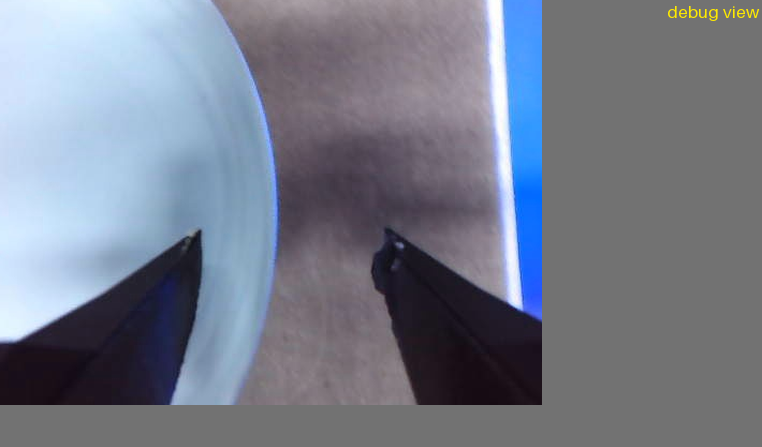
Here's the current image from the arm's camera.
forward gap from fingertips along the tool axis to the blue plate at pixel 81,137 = 7.9 centimeters.
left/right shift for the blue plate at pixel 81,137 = Left: 8.5 centimeters.
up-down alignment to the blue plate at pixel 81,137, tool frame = Up: 0.7 centimeters.
